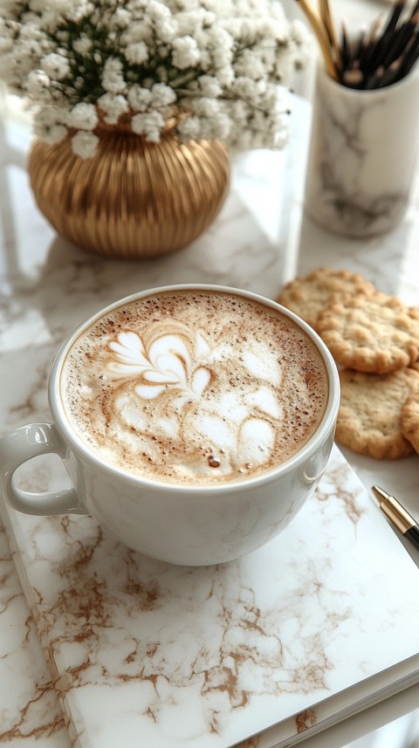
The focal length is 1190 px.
Input: Can I get the width of the cappuccino in mug in inches? No need to be exact. Answer in JSON.
Output: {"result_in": 4}
Input: So how far away from us is the gold ribbed vase in this picture in inches? No need to be exact. Answer in JSON.
Output: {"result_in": 23}
Input: How big is the gold ribbed vase along its longest side in inches? No need to be exact. Answer in JSON.
Output: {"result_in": 4}
Input: Please tell me the depth of the round cookie at 320,291 as seen from the camera. (Unit: inches) No need to be exact. Answer in JSON.
Output: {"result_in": 24}
